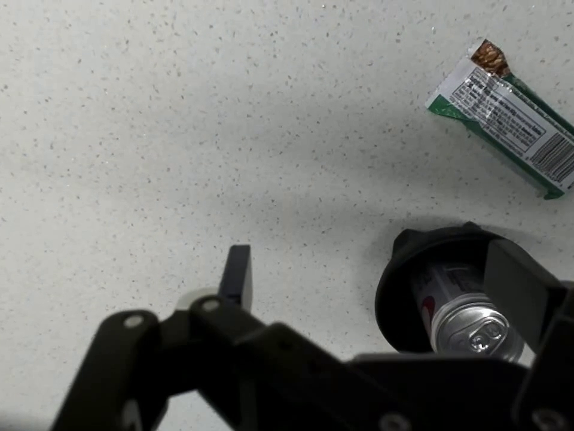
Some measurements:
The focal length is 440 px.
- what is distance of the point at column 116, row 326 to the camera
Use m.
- 0.105 m
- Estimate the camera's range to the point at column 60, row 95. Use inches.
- 13.0 in
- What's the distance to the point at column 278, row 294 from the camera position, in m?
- 0.407 m
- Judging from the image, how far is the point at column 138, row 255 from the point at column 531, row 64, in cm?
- 34.7 cm
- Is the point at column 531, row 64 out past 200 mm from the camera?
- Yes
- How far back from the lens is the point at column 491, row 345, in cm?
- 27.8 cm
